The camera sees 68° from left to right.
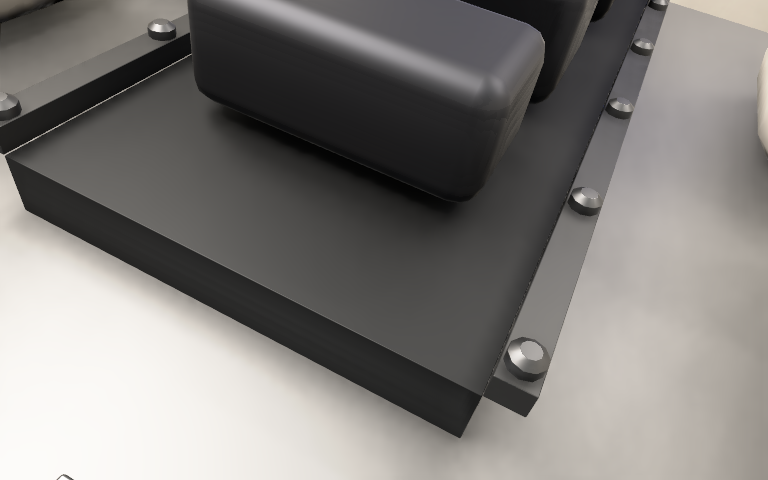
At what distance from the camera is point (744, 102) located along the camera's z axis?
175.4cm

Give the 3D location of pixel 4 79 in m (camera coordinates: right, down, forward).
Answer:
(-0.847, -0.358, 1.280)

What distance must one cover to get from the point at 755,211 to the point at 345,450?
113.7 centimetres

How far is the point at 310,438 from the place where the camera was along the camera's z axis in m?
0.80

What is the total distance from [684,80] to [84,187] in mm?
1729

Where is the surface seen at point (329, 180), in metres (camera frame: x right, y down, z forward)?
(-0.096, -0.105, 1.008)

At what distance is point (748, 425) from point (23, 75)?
5.247ft

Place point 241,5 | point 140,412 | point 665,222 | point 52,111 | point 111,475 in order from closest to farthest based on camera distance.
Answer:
point 111,475 < point 140,412 < point 241,5 < point 52,111 < point 665,222

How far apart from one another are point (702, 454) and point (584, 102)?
0.81 m

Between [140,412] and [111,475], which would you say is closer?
[111,475]

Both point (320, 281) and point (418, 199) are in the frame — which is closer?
point (320, 281)

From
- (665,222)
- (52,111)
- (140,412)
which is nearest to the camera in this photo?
(140,412)

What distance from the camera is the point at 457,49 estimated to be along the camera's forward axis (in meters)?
0.86

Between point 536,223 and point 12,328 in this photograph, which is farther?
point 536,223

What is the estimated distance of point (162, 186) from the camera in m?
0.94

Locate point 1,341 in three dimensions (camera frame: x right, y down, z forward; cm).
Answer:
(-55.3, 14.7, 82.9)

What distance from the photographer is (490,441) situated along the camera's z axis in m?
0.83

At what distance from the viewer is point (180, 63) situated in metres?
1.21

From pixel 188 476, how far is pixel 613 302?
77.7cm

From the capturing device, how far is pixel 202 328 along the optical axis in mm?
895

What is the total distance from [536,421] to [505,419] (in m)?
0.05

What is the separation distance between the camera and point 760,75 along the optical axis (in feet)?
5.38

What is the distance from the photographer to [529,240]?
0.97m
